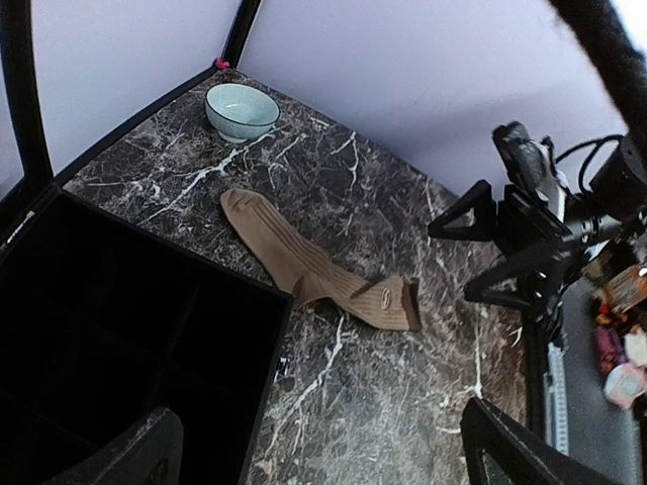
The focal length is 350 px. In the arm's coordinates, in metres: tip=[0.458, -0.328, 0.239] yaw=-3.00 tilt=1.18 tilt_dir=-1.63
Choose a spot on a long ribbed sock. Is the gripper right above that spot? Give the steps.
Long ribbed sock: at (313, 271)
Going straight down, the gripper lands at: (218, 462)
Error right in the image ≈ 0.092 m
Error up in the image ≈ 0.228 m
Image right, in the arm's axes = (cos(yaw), sin(yaw)) = (cos(-3.00), sin(-3.00)) = (-0.990, -0.141)
Image up, in the arm's axes = (-sin(yaw), cos(yaw)) = (0.141, -0.990)
Move = error right × image right + error up × image up = 0.092 × (-0.990, -0.141) + 0.228 × (0.141, -0.990) = (-0.059, -0.239) m
Target = tip + move = (0.458, -0.328) + (-0.059, -0.239) = (0.399, -0.567) m
Distance to move = √((-0.059)² + (-0.239)²) = 0.246 m
Lined up (within 0.02 m)? 0.246 ≥ 0.02, so no
